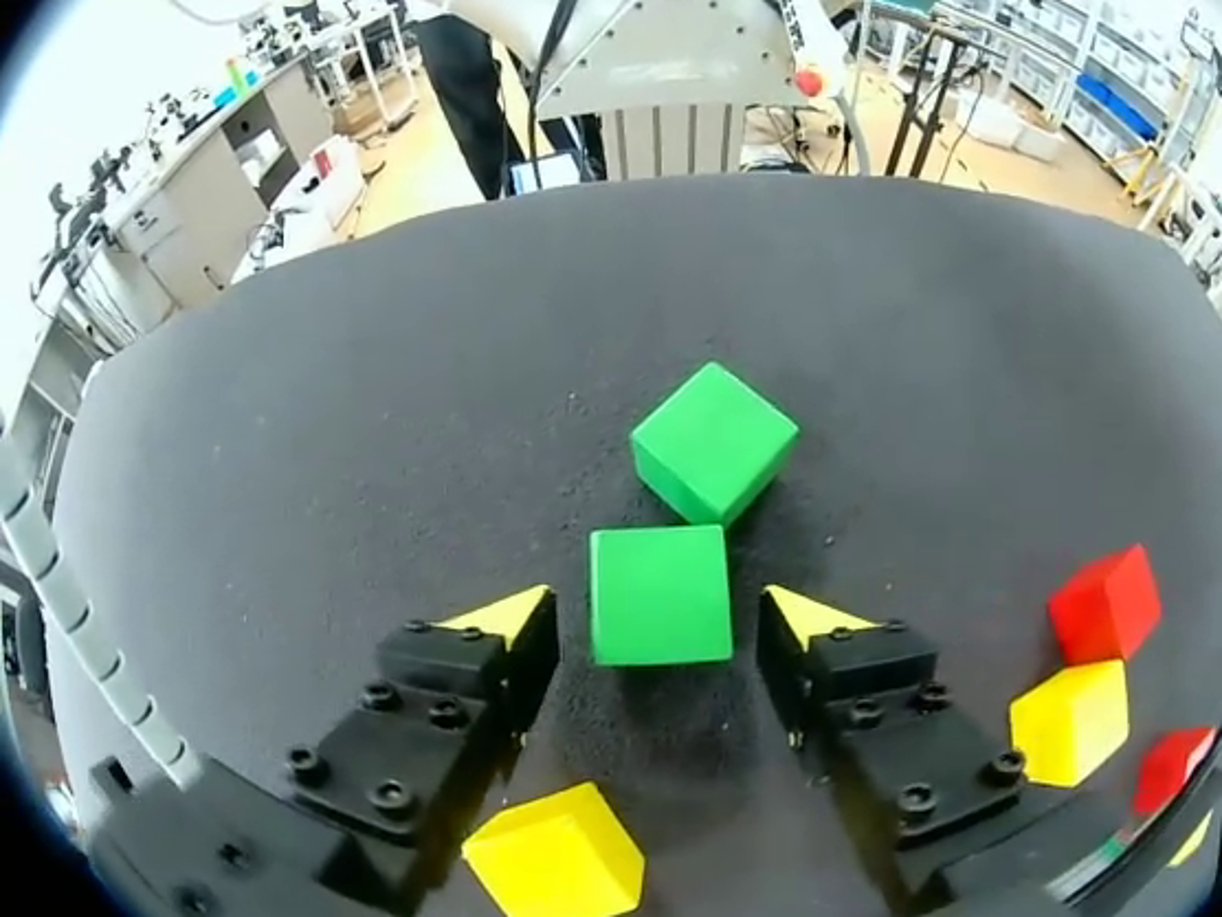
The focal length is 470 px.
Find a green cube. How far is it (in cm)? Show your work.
Position in the image: (662, 597)
Endpoints: (590, 599), (729, 593)
Apparent span = √((729 − 590)² + (599 − 593)²) = 139 px
Actual span ≈ 2.9 cm
Depth = focal length × actual span / apparent span = 470 × 2.9 / 139 = 9.8 cm
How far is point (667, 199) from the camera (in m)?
0.202
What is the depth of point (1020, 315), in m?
0.173
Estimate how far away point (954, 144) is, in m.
1.758
